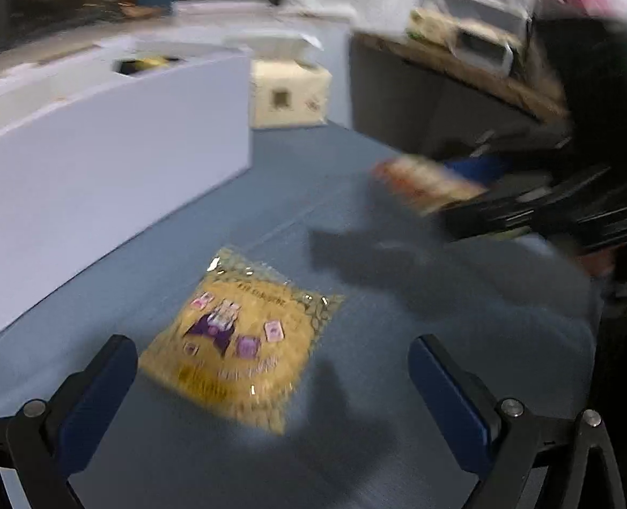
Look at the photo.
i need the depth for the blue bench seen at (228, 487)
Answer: 125 millimetres.
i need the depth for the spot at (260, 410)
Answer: 150 millimetres.
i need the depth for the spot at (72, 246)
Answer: 181 millimetres.
